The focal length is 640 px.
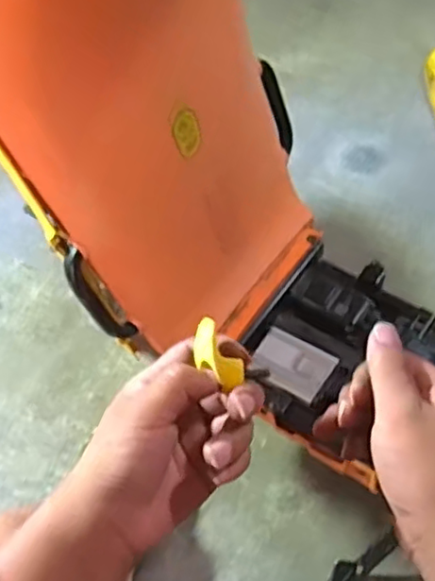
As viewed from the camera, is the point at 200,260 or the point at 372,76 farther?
the point at 372,76

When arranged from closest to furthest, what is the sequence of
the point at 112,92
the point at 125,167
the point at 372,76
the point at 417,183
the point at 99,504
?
the point at 99,504 < the point at 112,92 < the point at 125,167 < the point at 417,183 < the point at 372,76

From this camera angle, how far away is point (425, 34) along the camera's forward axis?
168.7cm

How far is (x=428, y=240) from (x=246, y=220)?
1.885 ft

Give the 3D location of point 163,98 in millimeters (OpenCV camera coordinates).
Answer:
(-49, -170, 599)

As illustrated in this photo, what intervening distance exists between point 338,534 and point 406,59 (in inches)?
47.42

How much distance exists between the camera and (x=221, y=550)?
0.826m

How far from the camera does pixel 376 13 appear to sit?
5.735 ft

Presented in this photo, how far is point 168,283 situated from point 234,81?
0.218 meters

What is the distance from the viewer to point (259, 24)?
5.400 ft

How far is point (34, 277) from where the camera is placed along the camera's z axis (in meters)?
1.135

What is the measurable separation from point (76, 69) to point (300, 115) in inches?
37.98

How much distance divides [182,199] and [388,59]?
112.5 centimetres

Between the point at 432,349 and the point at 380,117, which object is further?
the point at 380,117

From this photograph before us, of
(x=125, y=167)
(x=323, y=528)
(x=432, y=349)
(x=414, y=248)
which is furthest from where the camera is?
(x=414, y=248)

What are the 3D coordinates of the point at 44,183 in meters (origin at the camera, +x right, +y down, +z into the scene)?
(-0.155, -0.094, 0.587)

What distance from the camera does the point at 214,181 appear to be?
2.285 feet

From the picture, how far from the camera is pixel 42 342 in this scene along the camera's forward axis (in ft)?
3.411

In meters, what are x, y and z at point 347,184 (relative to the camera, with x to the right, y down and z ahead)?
(0.258, -0.206, 1.306)

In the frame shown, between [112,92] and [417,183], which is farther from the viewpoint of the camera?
[417,183]

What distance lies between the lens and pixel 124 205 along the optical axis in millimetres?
633

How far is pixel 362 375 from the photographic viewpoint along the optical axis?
362mm

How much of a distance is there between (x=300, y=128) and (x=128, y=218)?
2.659 ft
